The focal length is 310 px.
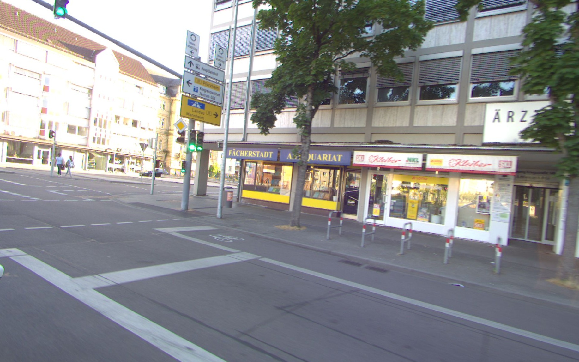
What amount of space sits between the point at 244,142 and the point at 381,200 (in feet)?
22.9

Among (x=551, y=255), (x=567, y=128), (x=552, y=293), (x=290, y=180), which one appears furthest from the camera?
(x=290, y=180)

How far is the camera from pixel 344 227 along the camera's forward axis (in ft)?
39.0

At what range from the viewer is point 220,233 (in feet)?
29.2

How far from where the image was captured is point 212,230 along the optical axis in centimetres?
914

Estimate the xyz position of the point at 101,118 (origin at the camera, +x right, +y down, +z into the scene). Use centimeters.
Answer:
(-3063, -982, 5173)

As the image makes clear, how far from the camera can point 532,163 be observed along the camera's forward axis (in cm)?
1077

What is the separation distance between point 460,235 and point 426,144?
359cm

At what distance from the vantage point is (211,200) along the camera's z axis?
1736 cm

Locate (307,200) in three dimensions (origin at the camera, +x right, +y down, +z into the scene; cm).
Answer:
(88, 94, 1520)

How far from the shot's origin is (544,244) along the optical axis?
11953 mm

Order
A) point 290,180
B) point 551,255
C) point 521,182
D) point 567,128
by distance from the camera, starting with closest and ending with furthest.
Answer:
point 567,128, point 551,255, point 521,182, point 290,180

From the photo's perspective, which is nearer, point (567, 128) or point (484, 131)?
point (567, 128)

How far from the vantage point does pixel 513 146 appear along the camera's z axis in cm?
1022

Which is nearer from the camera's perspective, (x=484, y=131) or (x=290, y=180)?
(x=484, y=131)

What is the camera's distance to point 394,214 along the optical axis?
48.6 feet

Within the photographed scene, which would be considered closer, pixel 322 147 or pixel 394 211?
pixel 322 147

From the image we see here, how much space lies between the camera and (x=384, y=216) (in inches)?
518

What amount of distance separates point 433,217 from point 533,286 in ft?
20.2

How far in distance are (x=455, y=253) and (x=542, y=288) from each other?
280 cm

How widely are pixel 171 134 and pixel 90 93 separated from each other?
17028mm

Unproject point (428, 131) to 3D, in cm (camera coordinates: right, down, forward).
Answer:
(553, -191, 1235)

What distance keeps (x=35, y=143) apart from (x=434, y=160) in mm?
52867
